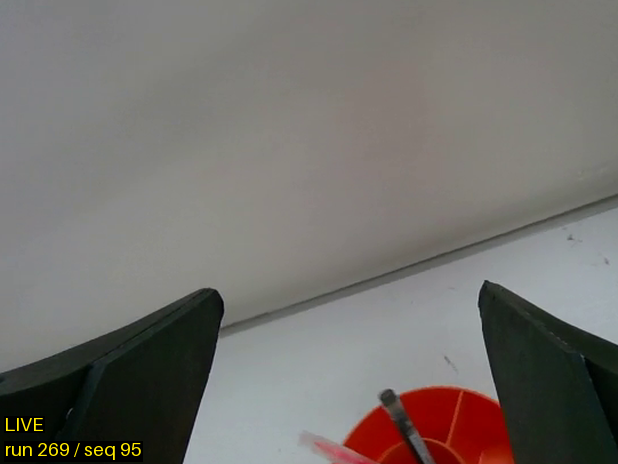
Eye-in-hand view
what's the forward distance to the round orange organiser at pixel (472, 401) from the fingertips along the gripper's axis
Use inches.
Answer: Approx. 1.0 inches.
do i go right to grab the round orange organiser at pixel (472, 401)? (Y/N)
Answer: Y.
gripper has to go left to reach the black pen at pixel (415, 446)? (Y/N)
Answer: N.
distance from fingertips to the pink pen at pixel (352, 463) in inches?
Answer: Approx. 5.6 inches.
